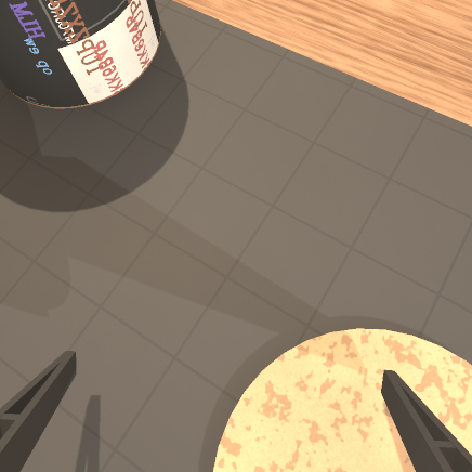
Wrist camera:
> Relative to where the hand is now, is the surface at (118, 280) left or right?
left
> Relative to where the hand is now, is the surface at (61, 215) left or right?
left
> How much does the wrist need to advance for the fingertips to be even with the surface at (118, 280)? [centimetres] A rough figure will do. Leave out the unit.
3
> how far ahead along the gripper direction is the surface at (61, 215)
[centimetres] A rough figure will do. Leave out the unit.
5
